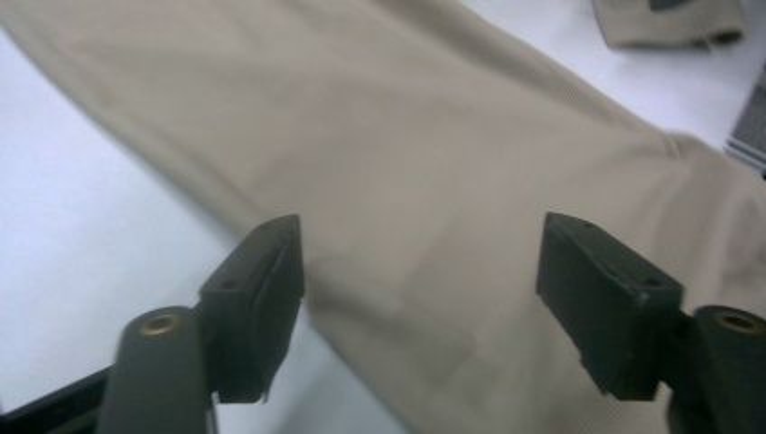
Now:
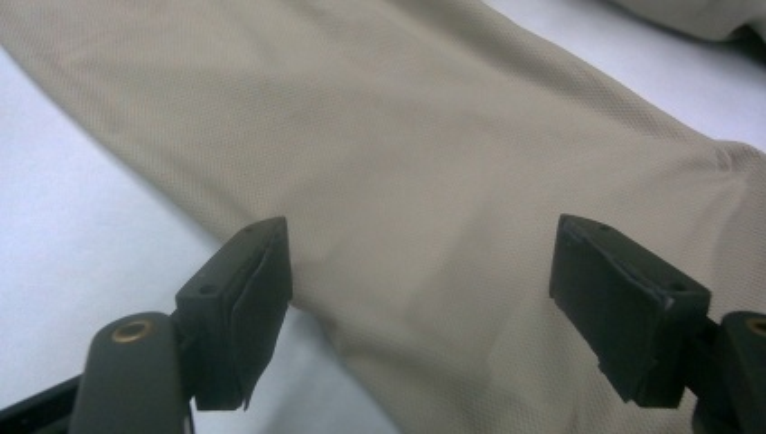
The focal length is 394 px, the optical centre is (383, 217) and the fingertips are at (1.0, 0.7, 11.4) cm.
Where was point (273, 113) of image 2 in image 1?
[261, 97]
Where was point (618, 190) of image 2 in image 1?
[576, 175]
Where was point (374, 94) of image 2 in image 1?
[356, 83]
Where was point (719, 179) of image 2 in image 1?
[667, 166]
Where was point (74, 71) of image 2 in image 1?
[71, 52]
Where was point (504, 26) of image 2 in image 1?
[479, 24]
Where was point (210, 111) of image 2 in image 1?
[201, 93]
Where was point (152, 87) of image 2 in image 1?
[146, 70]
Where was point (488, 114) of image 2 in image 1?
[460, 103]
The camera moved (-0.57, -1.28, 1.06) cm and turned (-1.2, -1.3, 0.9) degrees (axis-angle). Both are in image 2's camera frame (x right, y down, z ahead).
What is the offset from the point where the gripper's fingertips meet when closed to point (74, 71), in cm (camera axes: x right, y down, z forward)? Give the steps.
Same point in image 1: (71, 52)
Lens distortion: small
Corrected for the turn = (71, 52) rotated by (1.2, 1.3, -0.9) degrees = (80, 50)
Shift in y = 50 - 71 = -21 px
Pixels from centre = 50 - 217 = -167 px
Depth = (focal length × move down - pixels from centre × move ahead) / shift = (394 × (-1.28) - (-167) × 1.06) / (-21) = (-504.32 - (-177.02)) / (-21) = -327.3 / (-21) = 15.6 cm
Right of the camera ≈ -12.4 cm
Down from the camera ≈ -5.9 cm
Offset = (right, down, depth) - fingertips = (-12.4, -5.9, 15.6) - (1.0, 0.7, 11.4) = (-13.4, -6.6, 4.2) cm
Between the fingers? no
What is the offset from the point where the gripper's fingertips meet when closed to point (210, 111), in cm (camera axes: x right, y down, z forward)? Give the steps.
Same point in image 1: (201, 93)
Lens distortion: small
Corrected for the turn = (201, 93) rotated by (1.2, 1.3, -0.9) degrees = (209, 88)
Shift in y = 88 - 111 = -23 px
Pixels from centre = 88 - 217 = -129 px
Depth = (focal length × move down - pixels from centre × move ahead) / shift = (394 × (-1.28) - (-129) × 1.06) / (-23) = (-504.32 - (-136.74)) / (-23) = -367.58 / (-23) = 16.0 cm
Right of the camera = (x - centre x) × depth / focal length = (210 - 383) × 16.0 / 394 = -7.0 cm
Down from the camera = (y - centre y) × depth / focal length = (111 - 217) × 16.0 / 394 = -4.3 cm
Offset = (right, down, depth) - fingertips = (-7.0, -4.3, 16.0) - (1.0, 0.7, 11.4) = (-8.0, -5.0, 4.6) cm
Between the fingers? no
